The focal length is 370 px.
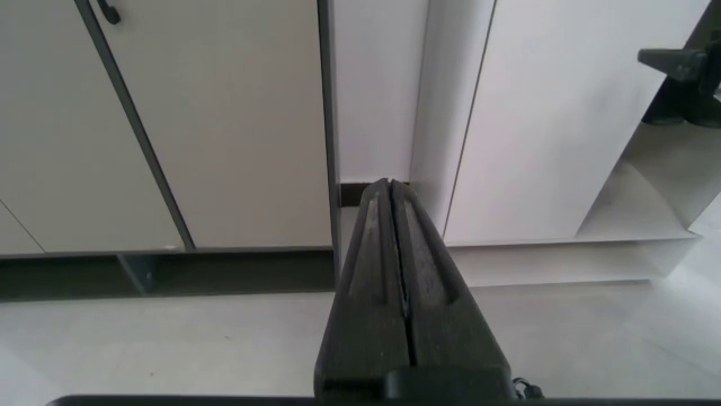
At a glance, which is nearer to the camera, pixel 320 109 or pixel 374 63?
pixel 320 109

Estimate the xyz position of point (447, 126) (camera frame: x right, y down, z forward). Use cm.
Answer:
(11.5, -10.6, 48.1)

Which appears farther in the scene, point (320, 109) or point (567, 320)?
point (567, 320)

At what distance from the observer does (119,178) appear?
47.0 centimetres

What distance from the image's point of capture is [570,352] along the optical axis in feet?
1.94

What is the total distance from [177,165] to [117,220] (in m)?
0.14

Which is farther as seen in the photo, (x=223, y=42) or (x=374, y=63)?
(x=374, y=63)

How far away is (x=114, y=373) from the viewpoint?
0.55 m

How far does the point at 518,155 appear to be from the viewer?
479mm

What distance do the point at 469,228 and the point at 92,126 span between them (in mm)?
512

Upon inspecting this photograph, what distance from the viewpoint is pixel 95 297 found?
636 millimetres

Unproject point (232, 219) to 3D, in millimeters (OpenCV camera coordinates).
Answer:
(-182, 16, 527)

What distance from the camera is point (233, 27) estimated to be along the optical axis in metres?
0.36

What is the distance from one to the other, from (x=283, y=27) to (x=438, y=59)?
0.800ft

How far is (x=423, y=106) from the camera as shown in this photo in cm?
63.1

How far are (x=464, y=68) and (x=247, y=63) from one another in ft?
0.78

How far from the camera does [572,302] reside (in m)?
0.66

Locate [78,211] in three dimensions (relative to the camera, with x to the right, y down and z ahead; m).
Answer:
(-0.386, 0.005, 0.500)

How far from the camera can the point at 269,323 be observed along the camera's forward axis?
0.62 metres

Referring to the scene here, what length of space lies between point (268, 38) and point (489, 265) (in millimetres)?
530

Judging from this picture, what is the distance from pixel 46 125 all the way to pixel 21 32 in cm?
10.4
